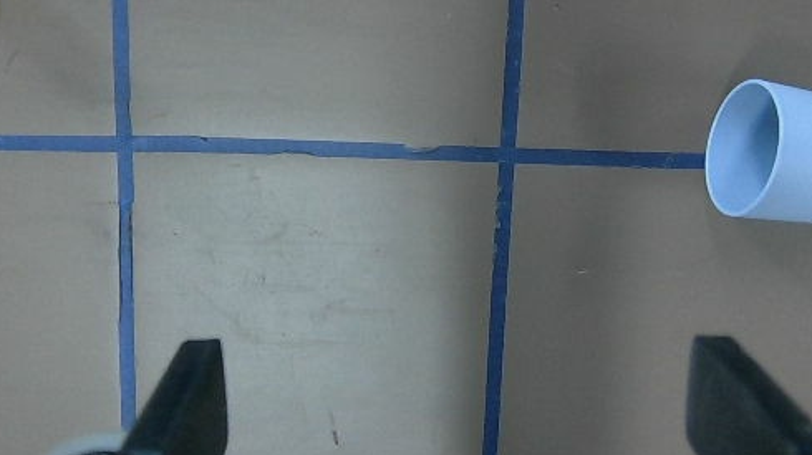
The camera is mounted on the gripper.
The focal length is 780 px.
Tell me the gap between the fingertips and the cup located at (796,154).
Something like 12 in.
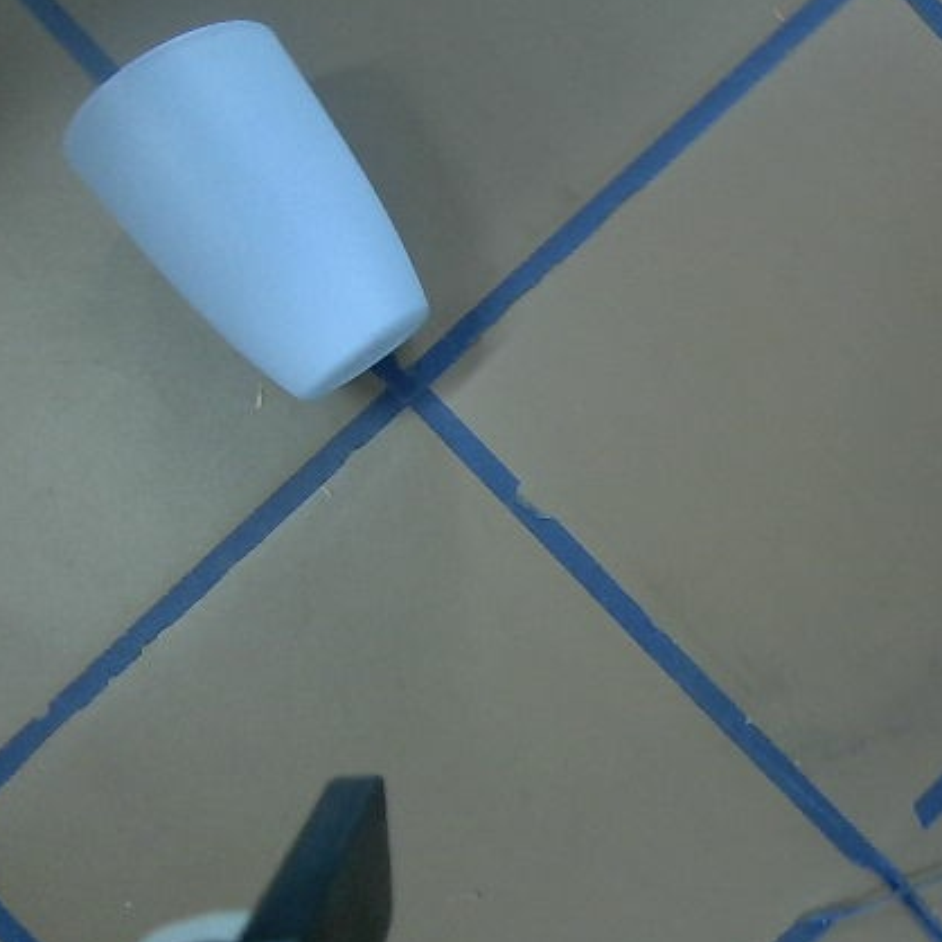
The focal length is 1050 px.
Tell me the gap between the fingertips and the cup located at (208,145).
Something like 10 in.
